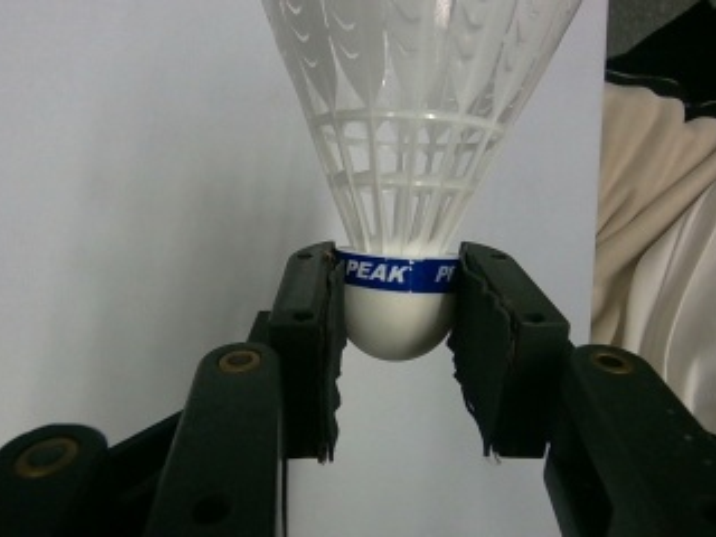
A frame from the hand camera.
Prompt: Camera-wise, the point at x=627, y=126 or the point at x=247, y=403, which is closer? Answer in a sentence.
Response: Pretty sure it's the point at x=247, y=403.

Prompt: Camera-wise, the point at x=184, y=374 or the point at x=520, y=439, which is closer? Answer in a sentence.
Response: Pretty sure it's the point at x=520, y=439.

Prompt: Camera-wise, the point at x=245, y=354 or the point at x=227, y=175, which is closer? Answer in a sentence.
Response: Pretty sure it's the point at x=245, y=354.

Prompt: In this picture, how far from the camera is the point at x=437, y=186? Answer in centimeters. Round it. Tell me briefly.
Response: 9 centimetres.

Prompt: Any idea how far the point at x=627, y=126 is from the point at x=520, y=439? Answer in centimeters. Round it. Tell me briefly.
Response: Looks like 28 centimetres.

